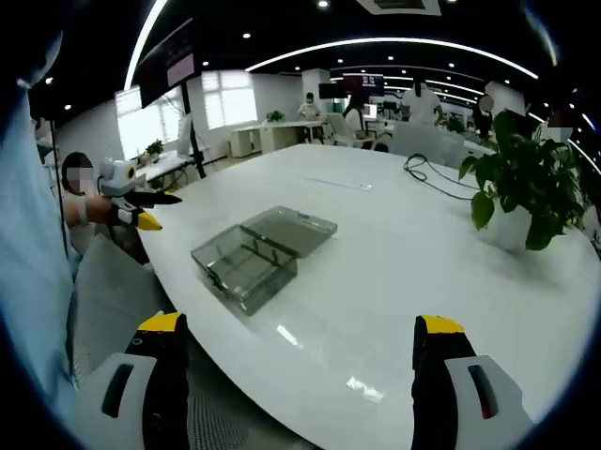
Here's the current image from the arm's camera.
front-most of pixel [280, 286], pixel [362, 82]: Pixel [280, 286].
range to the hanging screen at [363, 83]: 2.04 m.
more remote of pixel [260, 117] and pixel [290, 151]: Pixel [260, 117].
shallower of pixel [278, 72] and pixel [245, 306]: Pixel [245, 306].
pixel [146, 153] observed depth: 2.40 m.
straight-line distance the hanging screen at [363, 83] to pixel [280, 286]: 2.83 m.
